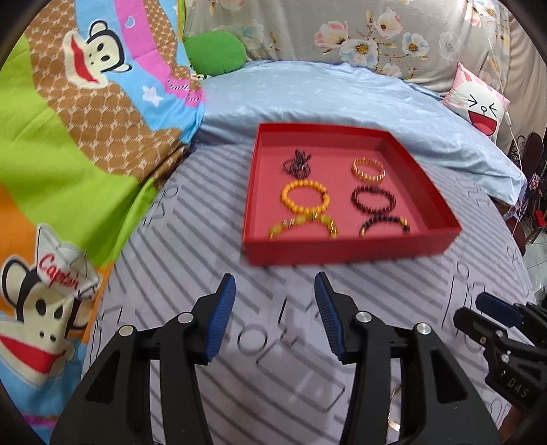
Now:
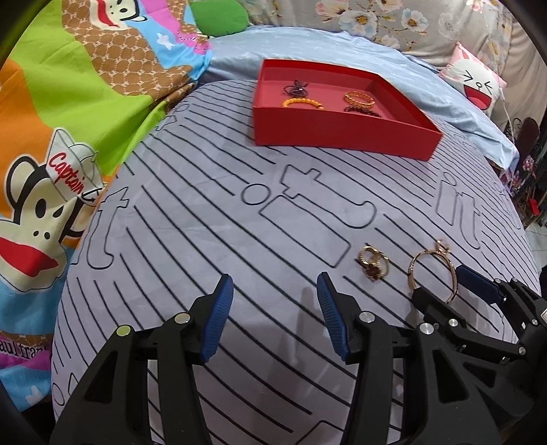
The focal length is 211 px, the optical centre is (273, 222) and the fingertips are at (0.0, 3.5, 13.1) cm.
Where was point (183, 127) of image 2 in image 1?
[170, 230]
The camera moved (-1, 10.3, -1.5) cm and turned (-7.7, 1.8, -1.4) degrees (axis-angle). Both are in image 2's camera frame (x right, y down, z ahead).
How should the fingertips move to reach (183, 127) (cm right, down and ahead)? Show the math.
Match in image 1: (170, 230)
Lens distortion: too large to triangulate
Depth by eye ≈ 24.9 cm
Right of the camera ≈ -12.4 cm
Down from the camera ≈ -13.0 cm
From the fingertips = (right, down, depth) - fingertips = (-12.4, -13.0, 24.9) - (0.0, 3.5, 13.1) = (-12.4, -16.5, 11.8) cm
Between the fingers? no
